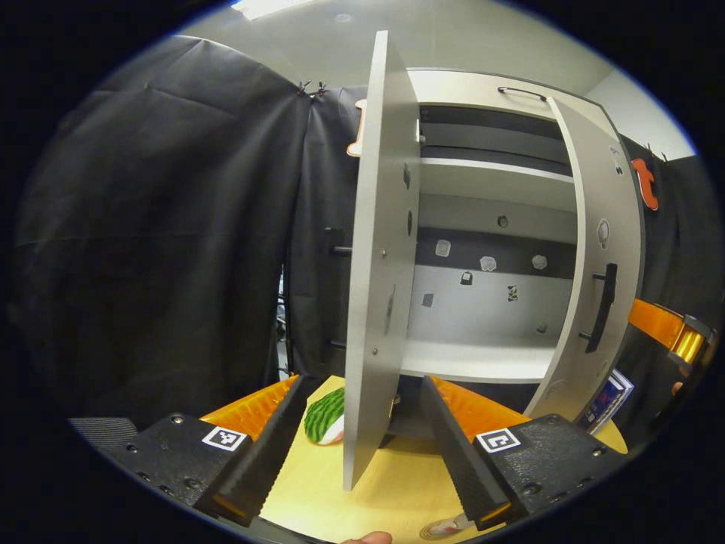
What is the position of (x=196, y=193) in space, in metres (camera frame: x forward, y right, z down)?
(0.436, -0.385, -0.210)

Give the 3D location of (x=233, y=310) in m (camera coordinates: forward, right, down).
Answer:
(0.578, -0.347, 0.115)

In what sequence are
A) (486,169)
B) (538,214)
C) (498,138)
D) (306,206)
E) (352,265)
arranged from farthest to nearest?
(306,206), (538,214), (498,138), (486,169), (352,265)

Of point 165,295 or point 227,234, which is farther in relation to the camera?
point 227,234

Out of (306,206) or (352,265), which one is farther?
(306,206)

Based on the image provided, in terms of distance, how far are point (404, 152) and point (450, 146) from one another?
0.524m

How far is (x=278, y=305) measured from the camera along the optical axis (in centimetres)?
77.6

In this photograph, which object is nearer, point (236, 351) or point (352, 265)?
point (352, 265)

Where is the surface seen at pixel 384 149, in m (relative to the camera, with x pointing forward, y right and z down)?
(0.175, 0.018, -0.115)

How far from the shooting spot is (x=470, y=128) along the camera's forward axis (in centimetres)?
46.9

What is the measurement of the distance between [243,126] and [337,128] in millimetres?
387

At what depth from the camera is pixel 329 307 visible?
0.807 metres

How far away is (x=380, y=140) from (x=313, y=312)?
2.324 ft

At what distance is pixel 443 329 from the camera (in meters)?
0.685

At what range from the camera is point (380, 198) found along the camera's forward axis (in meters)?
0.177

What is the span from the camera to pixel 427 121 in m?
0.478

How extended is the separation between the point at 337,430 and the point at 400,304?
0.487m

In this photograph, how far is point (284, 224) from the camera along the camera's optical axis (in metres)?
0.732

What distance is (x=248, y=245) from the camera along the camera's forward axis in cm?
61.2

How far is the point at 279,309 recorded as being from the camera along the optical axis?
2.607ft

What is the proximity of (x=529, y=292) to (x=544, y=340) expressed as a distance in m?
0.172

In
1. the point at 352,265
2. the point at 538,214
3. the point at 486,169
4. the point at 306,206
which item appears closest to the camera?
the point at 352,265

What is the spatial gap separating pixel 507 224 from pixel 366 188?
604 mm
